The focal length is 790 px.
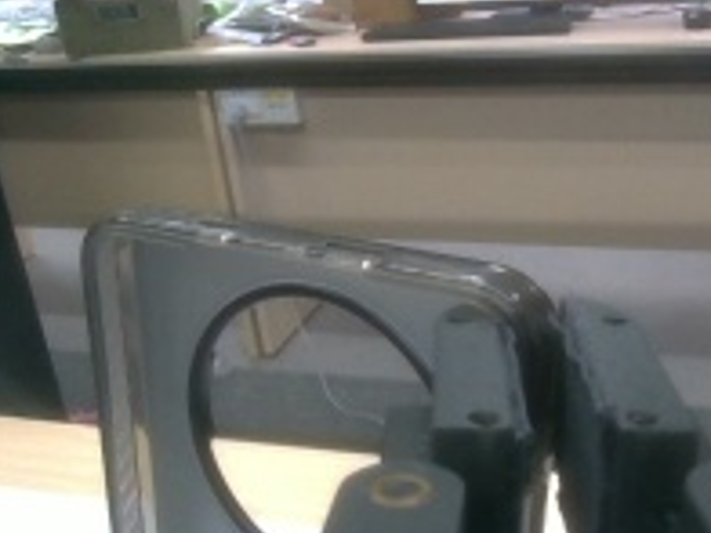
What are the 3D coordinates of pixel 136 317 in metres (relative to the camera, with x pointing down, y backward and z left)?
(0.011, -0.171, 0.045)

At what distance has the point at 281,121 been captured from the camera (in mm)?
1747

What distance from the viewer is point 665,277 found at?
2173 millimetres

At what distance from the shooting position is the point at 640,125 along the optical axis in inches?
59.15

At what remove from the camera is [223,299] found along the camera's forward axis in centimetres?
15.9

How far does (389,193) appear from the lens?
1.747 metres

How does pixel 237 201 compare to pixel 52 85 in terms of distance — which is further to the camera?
pixel 237 201

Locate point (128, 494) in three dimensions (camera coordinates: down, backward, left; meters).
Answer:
(0.051, -0.182, 0.050)

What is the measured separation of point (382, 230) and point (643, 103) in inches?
24.68

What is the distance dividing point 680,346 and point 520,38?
832 millimetres

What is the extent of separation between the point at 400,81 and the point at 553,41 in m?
0.398

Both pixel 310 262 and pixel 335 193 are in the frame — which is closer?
pixel 310 262

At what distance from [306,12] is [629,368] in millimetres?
1908

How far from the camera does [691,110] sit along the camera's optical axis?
4.778ft

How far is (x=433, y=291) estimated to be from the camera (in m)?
0.122

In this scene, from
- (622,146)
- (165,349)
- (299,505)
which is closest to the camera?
(165,349)

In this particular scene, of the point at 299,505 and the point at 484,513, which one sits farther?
the point at 299,505

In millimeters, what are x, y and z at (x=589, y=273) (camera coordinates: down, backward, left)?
(21, -2252, -687)

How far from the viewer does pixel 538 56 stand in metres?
1.149

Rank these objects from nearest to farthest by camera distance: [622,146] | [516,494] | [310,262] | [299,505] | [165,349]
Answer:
[516,494] < [310,262] < [165,349] < [299,505] < [622,146]

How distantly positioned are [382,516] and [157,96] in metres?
1.842

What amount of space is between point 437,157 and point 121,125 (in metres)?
0.729

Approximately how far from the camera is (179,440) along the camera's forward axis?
0.574 feet
